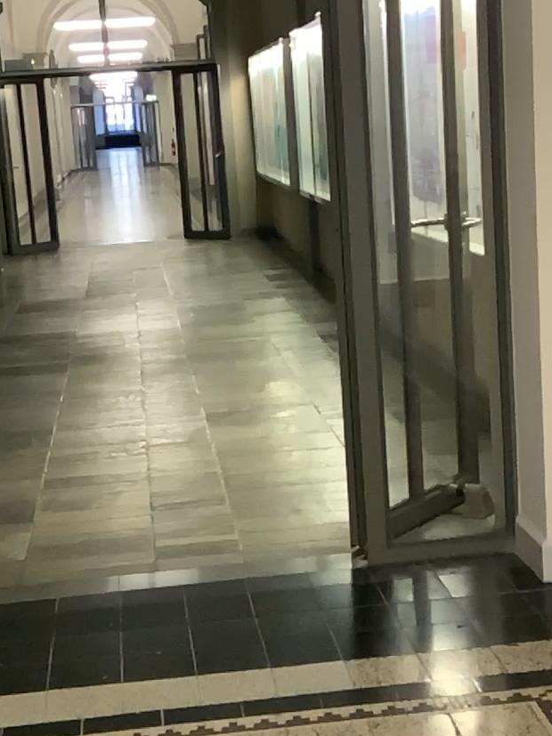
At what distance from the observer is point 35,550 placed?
16.1 ft

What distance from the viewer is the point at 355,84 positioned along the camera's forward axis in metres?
4.49

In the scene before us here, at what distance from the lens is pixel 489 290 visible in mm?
4862

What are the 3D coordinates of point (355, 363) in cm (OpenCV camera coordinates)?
(26, -1, 453)

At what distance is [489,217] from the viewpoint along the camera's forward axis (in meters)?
4.74

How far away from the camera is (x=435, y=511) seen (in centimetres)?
495

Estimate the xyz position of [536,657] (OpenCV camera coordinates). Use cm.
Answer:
(69, 77, 380)

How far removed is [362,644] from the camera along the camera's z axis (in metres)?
4.01

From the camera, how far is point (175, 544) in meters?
4.90

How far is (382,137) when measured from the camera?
452 centimetres

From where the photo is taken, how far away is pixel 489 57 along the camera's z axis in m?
4.51
